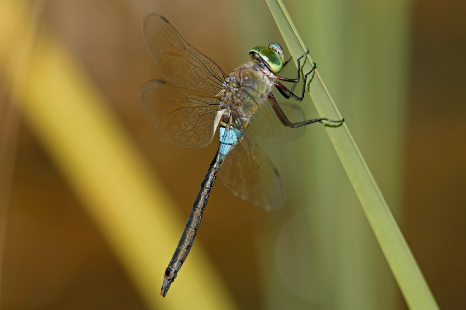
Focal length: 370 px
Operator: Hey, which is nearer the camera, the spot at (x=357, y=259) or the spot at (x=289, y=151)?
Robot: spot at (x=357, y=259)
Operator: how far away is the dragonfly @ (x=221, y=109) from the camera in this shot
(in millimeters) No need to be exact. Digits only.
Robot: 98
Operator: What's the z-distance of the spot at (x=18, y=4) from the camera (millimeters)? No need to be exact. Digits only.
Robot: 92
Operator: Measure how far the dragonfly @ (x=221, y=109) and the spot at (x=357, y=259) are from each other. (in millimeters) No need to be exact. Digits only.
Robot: 49
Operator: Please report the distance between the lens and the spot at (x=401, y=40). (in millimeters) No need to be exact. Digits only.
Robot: 82
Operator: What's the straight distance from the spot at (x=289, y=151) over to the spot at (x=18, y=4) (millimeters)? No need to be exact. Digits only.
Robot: 78
